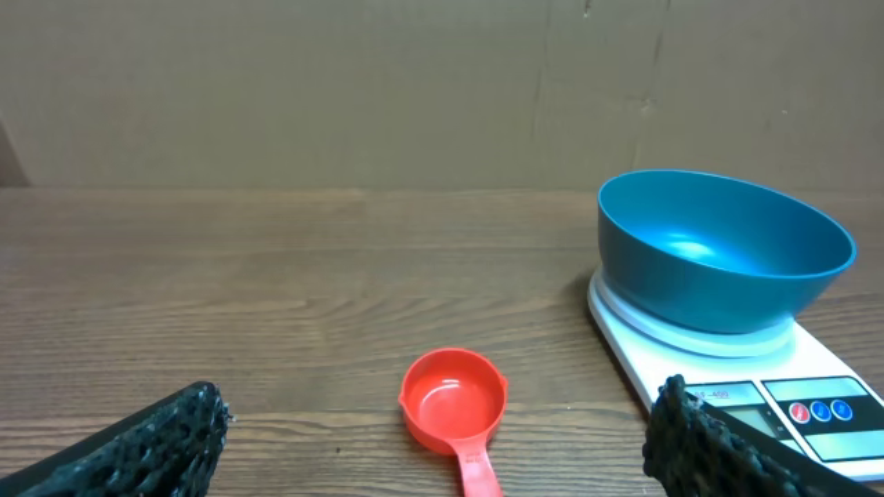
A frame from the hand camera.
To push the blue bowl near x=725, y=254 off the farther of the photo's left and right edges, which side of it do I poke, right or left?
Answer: Right.
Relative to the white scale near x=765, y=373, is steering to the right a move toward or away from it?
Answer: Toward.
